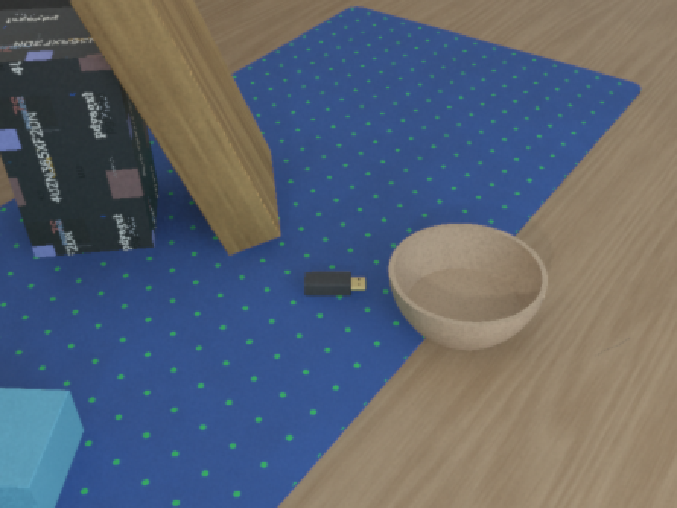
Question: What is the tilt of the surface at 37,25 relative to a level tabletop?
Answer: 0°

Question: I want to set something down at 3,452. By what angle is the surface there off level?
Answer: 0°

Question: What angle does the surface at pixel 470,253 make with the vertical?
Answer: 23°

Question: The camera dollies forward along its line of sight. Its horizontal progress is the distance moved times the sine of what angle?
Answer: 51°

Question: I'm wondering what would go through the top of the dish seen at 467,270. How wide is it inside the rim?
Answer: 6.7 centimeters

